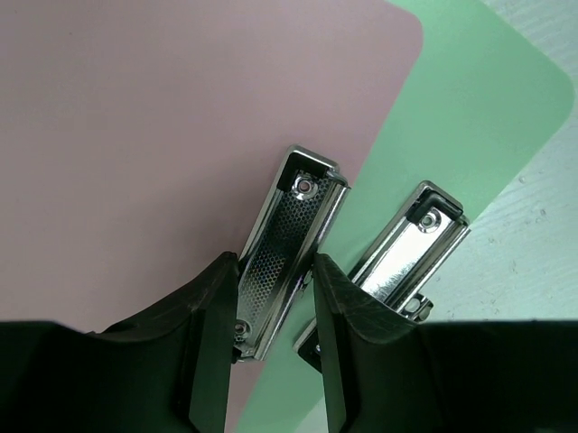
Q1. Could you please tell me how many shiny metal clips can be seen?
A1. There are two shiny metal clips.

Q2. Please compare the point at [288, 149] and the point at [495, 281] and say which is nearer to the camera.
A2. the point at [288, 149]

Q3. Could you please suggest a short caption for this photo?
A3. Gripper over pink and green clipboards

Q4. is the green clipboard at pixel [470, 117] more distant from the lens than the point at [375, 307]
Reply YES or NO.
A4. YES

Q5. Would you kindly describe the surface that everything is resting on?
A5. A pale, speckled surface

